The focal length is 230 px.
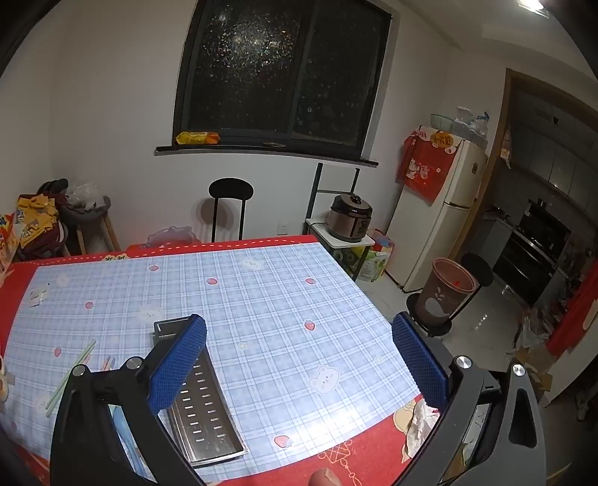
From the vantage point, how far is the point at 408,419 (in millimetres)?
318

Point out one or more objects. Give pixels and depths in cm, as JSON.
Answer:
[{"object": "metal tray", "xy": [202, 407], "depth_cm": 29.7}]

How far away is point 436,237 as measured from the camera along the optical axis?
1.535 m

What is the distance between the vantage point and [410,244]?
1.758m

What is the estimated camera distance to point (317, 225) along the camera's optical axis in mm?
1649

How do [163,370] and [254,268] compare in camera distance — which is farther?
[254,268]

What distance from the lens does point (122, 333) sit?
362 millimetres

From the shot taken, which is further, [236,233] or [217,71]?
[236,233]

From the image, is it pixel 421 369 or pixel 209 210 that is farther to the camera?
pixel 209 210

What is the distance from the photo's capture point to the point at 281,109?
1298 millimetres

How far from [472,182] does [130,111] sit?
2.334 m

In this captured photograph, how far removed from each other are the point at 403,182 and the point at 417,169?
24.9cm

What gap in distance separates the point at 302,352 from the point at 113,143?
136.8cm

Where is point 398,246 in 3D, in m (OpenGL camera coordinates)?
(0.886, 0.021, -1.886)

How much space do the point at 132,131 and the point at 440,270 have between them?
177.0cm

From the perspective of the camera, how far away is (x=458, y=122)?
1186mm

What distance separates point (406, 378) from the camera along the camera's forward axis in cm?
40.4

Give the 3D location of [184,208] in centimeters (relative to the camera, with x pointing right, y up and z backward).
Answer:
(-69.3, 24.9, -128.1)
